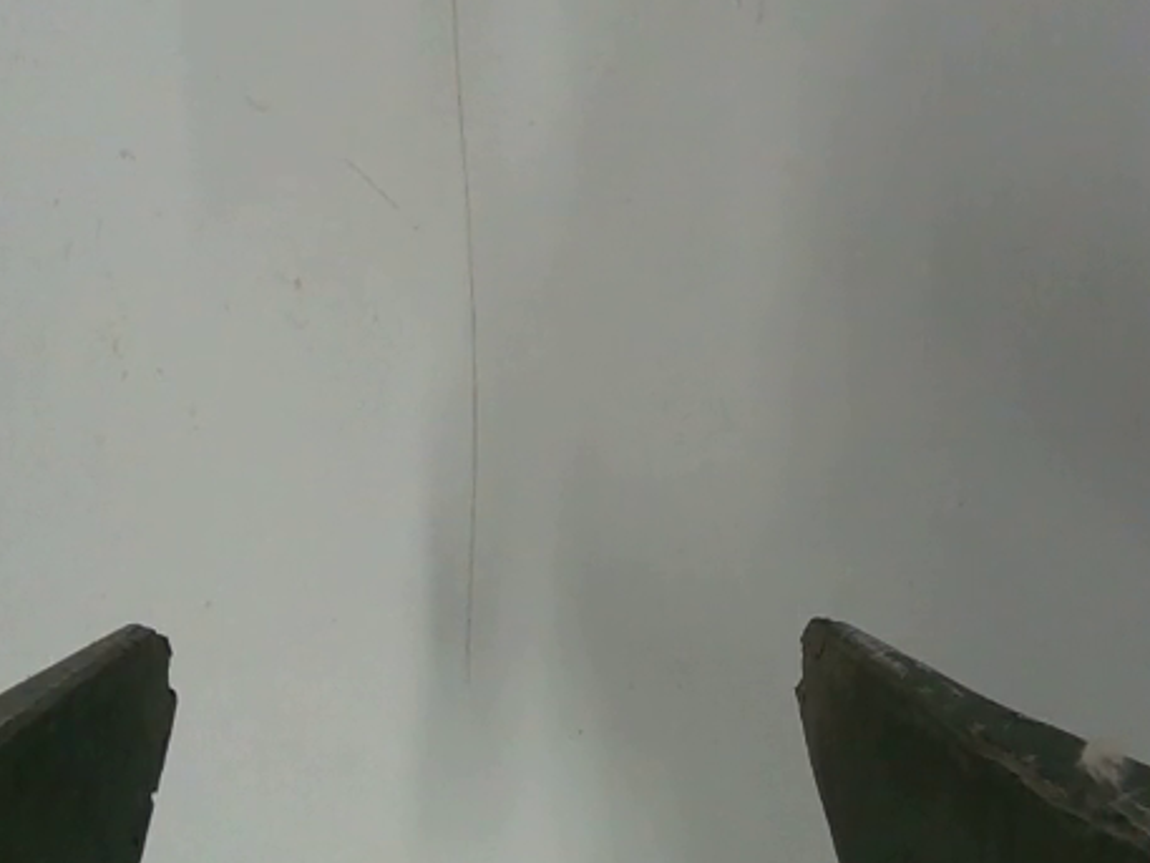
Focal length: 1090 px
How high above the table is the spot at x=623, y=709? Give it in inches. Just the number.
0.0
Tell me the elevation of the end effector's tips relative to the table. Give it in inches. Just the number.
3.0
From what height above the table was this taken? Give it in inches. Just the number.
7.8
